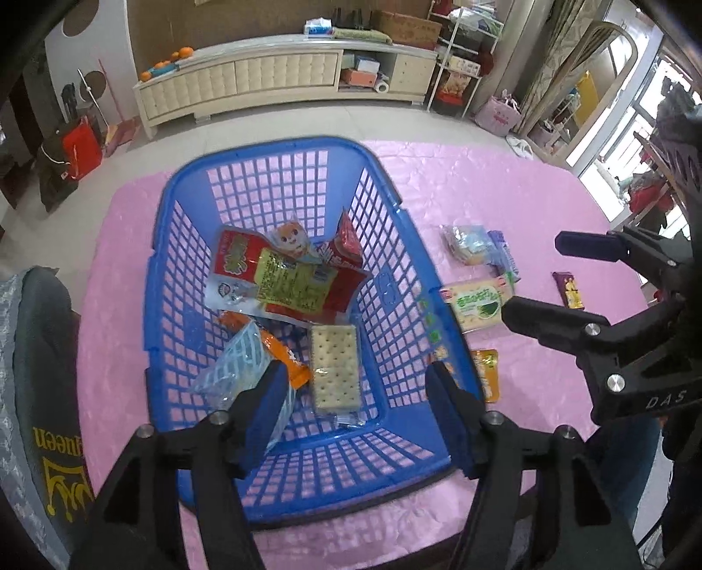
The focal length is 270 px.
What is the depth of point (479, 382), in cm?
14.0
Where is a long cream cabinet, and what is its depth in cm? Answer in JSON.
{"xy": [280, 74], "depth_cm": 99.6}
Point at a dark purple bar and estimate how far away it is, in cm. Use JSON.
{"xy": [569, 289], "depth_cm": 33.8}
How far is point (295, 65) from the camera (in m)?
0.975
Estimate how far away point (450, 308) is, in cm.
16.6
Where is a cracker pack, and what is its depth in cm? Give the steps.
Location: (335, 368)
Opposite edges: (311, 374), (359, 373)
Apparent size = √((359 - 311)² + (374 - 373)²) = 48 px
Real size ≈ 4.3 cm
Depth = focal length · real size / apparent size = 270 · 4.3 / 48 = 24.2 cm
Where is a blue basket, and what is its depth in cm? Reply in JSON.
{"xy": [280, 149], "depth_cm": 20.8}
